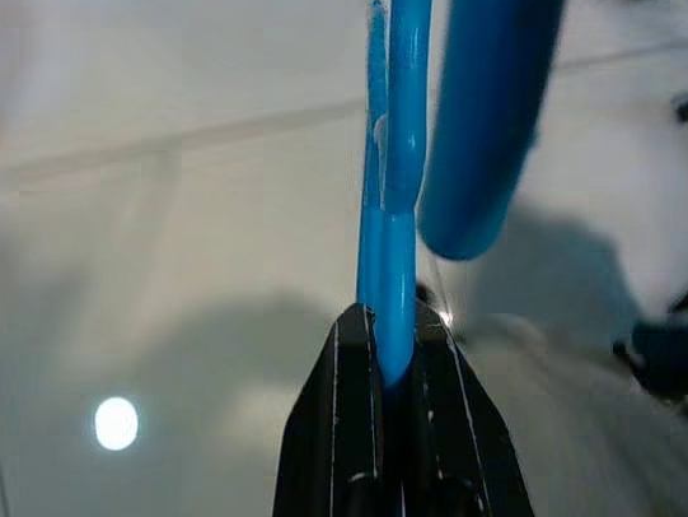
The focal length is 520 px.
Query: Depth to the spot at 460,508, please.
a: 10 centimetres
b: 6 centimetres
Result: b
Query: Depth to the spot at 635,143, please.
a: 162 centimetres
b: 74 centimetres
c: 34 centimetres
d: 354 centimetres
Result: b
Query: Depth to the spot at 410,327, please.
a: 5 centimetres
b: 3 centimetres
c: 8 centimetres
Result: c
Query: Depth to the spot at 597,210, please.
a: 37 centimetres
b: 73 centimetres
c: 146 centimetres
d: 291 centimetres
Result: b
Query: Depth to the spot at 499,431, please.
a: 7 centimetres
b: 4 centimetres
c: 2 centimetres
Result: a
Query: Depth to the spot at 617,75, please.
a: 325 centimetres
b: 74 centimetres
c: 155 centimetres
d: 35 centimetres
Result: b
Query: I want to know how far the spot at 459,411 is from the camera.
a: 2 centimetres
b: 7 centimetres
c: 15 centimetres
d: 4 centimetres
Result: b
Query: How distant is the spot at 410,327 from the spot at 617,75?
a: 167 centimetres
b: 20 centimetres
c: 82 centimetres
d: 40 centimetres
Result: c
